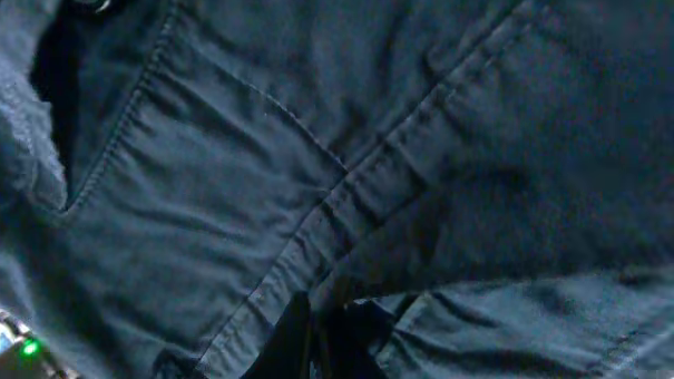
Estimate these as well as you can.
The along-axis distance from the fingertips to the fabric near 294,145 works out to 3 cm.
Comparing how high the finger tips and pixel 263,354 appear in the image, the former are higher.
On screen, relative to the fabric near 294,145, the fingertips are lower.
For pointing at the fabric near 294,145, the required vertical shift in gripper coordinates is up.
